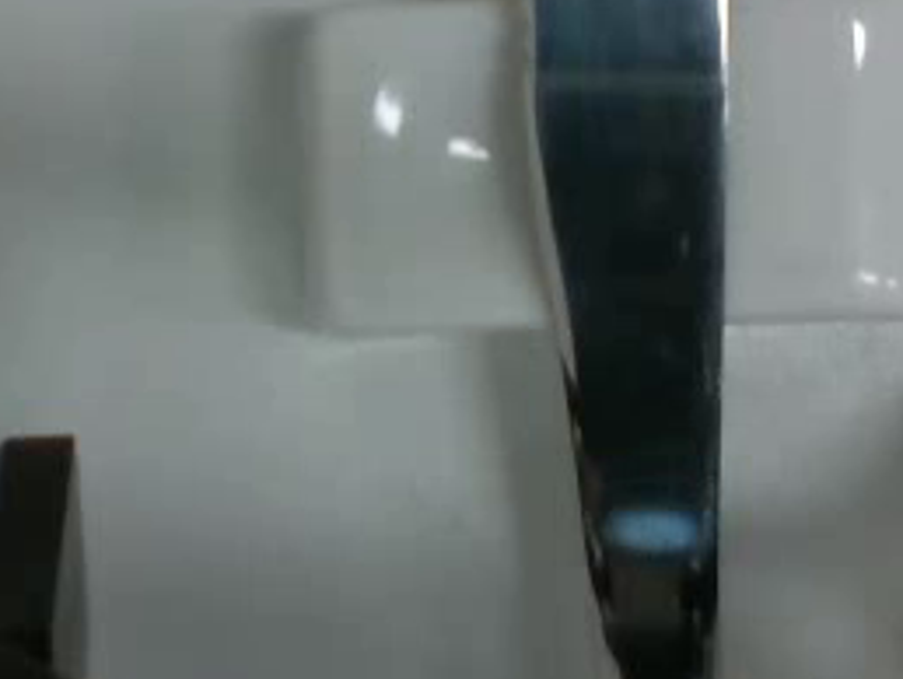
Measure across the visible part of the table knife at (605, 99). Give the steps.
Actual size ≈ 1.7 cm
Opposite edges: (533, 99), (726, 99)
Apparent size = 726 - 533 = 193 px
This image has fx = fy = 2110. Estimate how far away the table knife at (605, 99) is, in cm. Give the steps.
Distance from the camera = focal length * actual size / apparent size = 2110 * 1.7 / 193 = 18.6 cm
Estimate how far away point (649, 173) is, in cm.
18.8
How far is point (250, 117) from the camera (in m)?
0.212
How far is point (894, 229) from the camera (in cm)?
18.9
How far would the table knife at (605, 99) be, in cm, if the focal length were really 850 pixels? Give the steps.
Distance from the camera = focal length * actual size / apparent size = 850 * 1.7 / 193 = 7.5 cm
